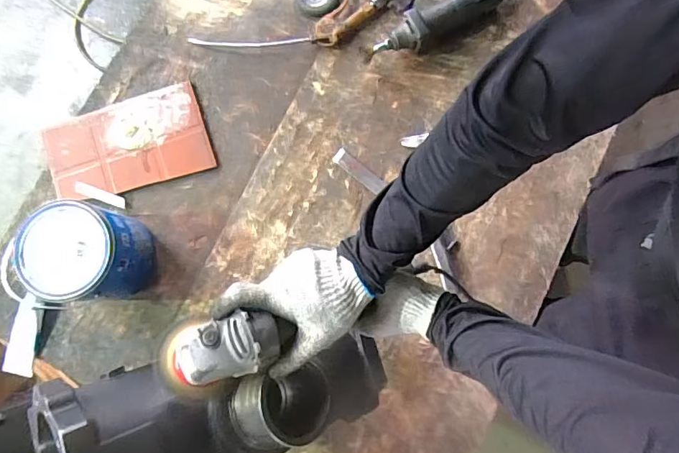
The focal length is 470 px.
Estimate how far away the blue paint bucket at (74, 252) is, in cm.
78.2
